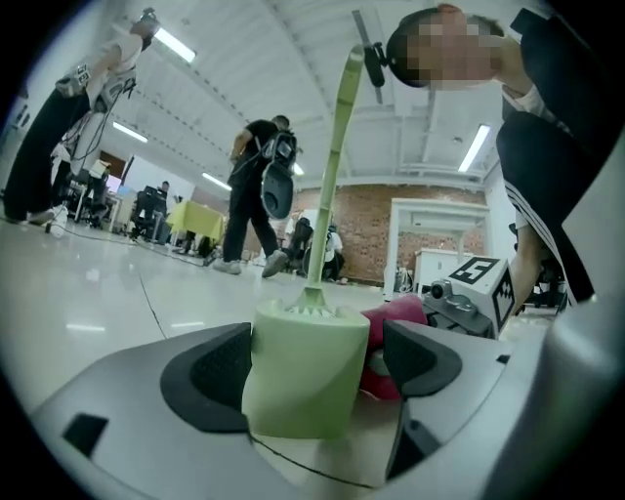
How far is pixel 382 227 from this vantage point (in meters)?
3.103

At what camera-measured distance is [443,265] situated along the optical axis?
6.895 feet

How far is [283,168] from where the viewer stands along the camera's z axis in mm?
1080

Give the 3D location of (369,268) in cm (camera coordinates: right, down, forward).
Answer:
(111.1, 40.4, 305.1)

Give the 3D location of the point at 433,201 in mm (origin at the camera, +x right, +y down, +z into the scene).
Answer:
(849, -352, 897)

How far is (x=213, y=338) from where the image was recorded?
98 millimetres

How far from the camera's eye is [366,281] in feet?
9.881

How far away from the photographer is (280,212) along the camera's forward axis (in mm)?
1096

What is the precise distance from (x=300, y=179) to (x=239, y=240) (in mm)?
3909

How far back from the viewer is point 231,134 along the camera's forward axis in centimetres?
269.8

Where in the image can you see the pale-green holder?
(299,376)

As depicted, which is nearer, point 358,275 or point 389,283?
point 389,283

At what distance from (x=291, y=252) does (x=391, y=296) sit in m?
2.150

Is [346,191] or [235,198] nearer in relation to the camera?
[235,198]

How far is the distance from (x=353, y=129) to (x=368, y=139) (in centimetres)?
39.8

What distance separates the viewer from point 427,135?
1.843m

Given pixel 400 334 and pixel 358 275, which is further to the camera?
pixel 358 275

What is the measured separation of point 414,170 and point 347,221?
6.417 ft
